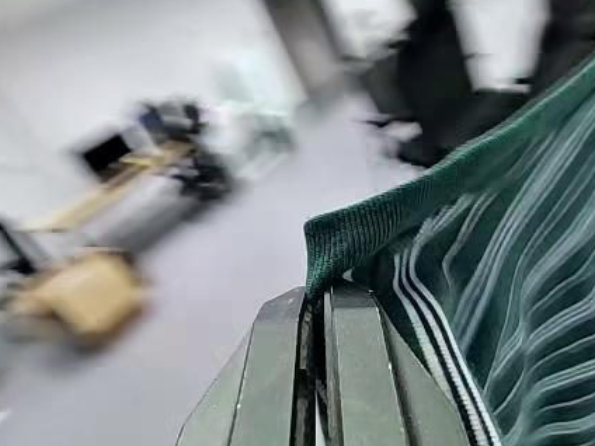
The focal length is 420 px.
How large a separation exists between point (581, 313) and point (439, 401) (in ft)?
0.608

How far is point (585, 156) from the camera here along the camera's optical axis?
0.175m

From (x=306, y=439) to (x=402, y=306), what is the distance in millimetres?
48

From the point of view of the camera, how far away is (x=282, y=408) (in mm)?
61

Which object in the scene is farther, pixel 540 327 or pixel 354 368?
pixel 540 327

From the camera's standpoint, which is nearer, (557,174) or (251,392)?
(251,392)

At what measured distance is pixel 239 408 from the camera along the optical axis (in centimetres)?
6.1

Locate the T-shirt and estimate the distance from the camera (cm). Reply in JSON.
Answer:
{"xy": [528, 282], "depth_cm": 17.0}

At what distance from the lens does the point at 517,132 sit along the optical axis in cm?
13.8

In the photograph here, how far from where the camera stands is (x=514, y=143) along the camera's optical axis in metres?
0.138

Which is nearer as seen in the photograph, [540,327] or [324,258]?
[324,258]

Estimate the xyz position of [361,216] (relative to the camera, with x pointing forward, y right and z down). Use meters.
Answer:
(0.094, 0.014, -0.001)

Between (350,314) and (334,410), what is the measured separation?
0.82 inches

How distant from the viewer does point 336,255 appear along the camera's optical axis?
0.091m

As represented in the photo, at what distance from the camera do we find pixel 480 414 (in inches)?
3.14

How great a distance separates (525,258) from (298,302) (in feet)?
0.381

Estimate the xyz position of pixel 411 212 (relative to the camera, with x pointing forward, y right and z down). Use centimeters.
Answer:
(10.5, 2.8, -0.2)

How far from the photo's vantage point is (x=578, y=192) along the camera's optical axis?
17.8cm
